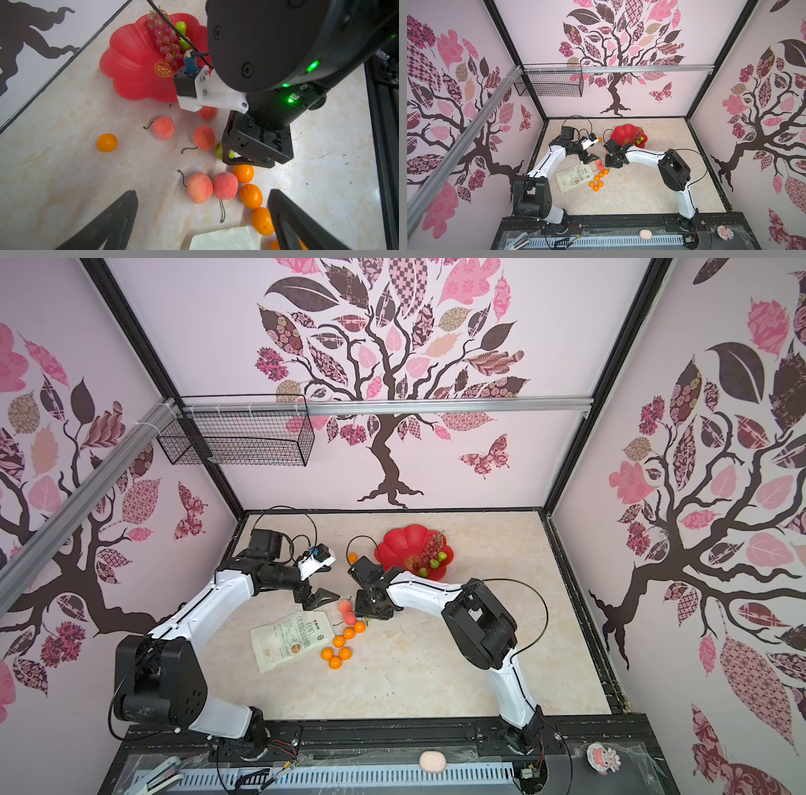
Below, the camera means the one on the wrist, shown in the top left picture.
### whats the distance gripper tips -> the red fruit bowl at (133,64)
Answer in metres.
0.344 m

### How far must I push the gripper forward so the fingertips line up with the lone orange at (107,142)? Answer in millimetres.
145 mm

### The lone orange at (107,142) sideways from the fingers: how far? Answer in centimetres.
16.6 cm left

